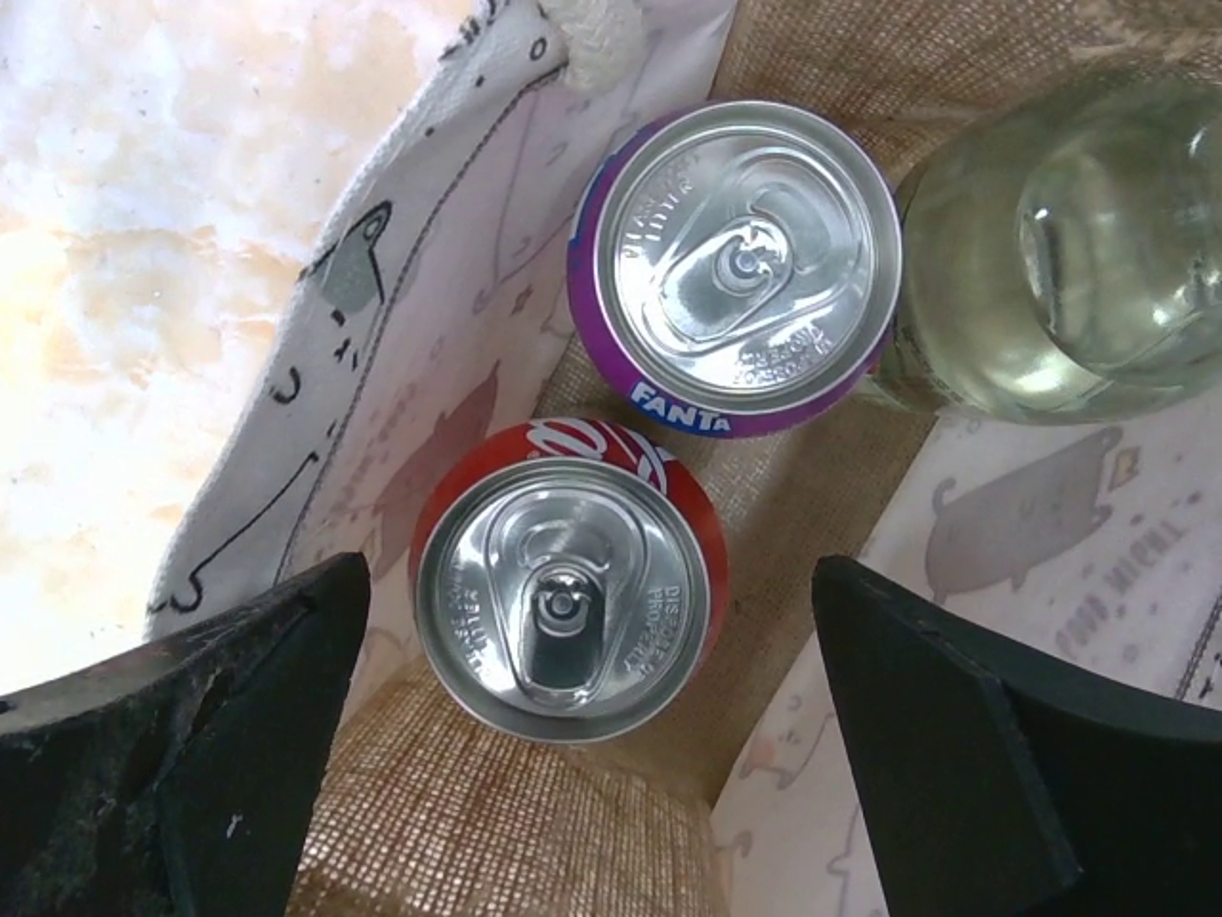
Query: Distance of the can located at (569,568) from the lens, in cm? Just the number.
Result: 13.4
Query: Estimate the can located at (569,568)'s real width, not how big it looks in the image. Report lengths in cm. Just the number.
Result: 5.9
